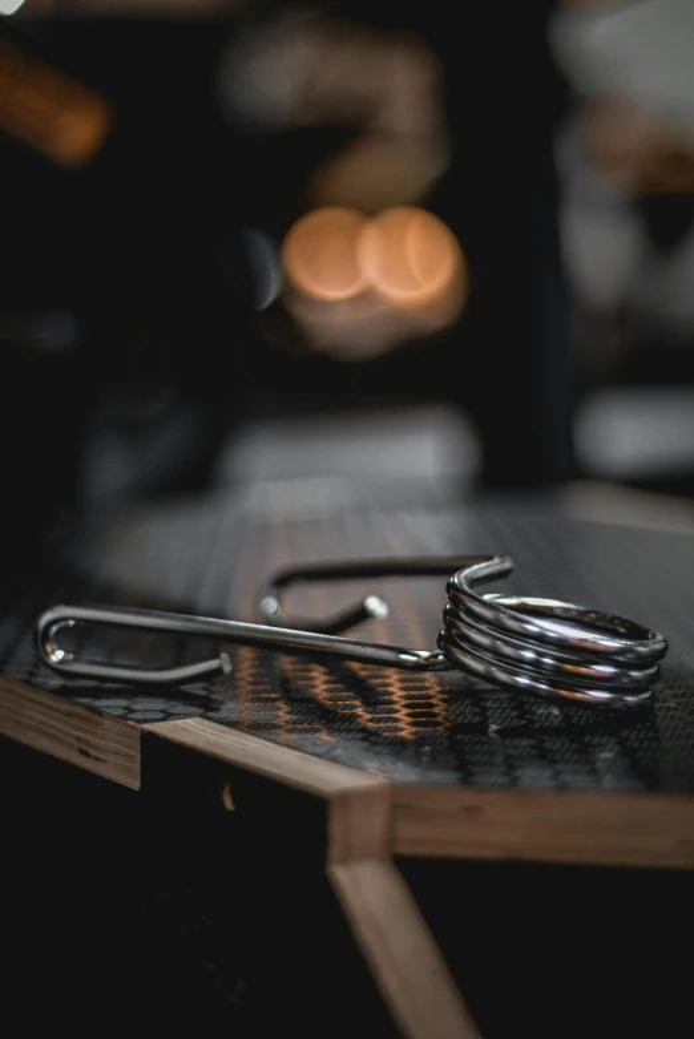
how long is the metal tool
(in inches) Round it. Roughly 6 inches at its longest.
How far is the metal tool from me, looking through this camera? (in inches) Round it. The depth is 16 inches.
